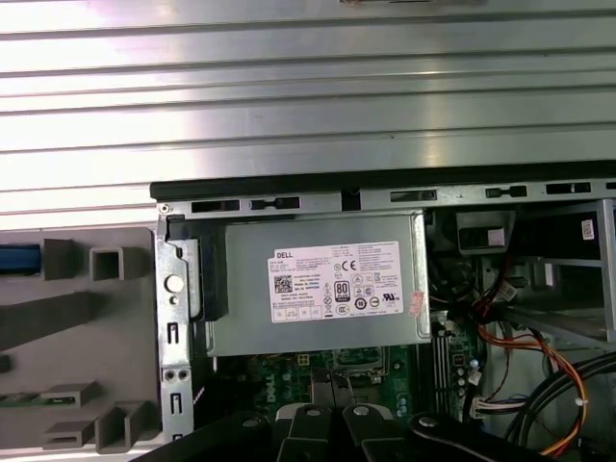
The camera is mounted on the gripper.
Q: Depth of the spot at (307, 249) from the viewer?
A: 0.222 meters
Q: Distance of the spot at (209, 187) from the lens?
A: 0.211 meters
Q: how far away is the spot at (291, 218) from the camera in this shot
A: 0.222 meters
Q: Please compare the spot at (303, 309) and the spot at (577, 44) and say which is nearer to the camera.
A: the spot at (303, 309)
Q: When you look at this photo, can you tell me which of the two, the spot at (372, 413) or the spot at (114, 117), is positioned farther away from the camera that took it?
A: the spot at (114, 117)
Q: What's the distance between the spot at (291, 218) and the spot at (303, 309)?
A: 0.053 meters
